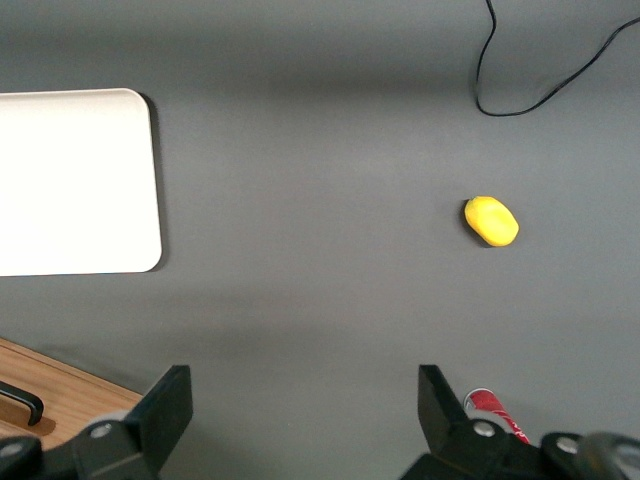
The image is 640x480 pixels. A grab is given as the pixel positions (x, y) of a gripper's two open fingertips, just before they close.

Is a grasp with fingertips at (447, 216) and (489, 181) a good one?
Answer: No

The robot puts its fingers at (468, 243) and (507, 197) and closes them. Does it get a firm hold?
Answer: Yes

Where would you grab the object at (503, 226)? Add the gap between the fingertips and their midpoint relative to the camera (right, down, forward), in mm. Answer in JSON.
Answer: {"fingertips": [[468, 237], [505, 202]], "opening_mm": 71, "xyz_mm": [236, -30, 557]}

